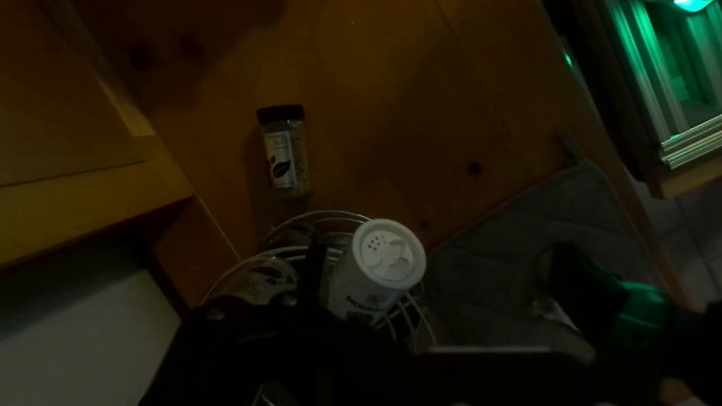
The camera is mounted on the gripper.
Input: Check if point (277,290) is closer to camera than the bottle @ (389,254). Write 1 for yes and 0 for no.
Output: 0
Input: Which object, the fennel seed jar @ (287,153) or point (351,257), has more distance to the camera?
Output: The fennel seed jar @ (287,153)
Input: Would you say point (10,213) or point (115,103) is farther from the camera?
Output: Point (115,103)
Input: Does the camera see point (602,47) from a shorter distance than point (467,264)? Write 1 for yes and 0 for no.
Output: 0
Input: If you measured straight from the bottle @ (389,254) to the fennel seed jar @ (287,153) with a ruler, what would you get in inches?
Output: 8.1in
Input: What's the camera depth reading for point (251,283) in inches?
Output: 9.6in
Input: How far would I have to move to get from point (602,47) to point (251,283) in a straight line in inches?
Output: 19.6in
